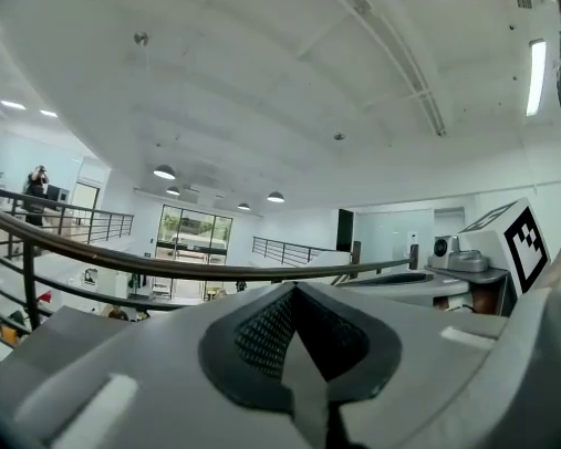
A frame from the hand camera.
Of pixel (383,150) and pixel (206,186), which sits deeper in the scene?
Answer: pixel (206,186)
Depth estimate for pixel (189,209), please. Use feet. Number only.
Answer: 23.0
From the camera's point of view, how much farther is pixel (318,112) than pixel (370,94) in feet? Number only.
Answer: 2.4
I want to know how far pixel (428,249) is from the camera. Use feet. Number only.
Answer: 12.7
Measure how far pixel (206,186) and pixel (318,112) are from each other. Use feet. Number only.
Answer: 17.9
What is the direct line distance between pixel (383,150) and pixel (189,209) in feet? Number only.
Answer: 24.9
From this vantage point, how far off is pixel (380,62) in feet? Number only.
Answer: 4.7
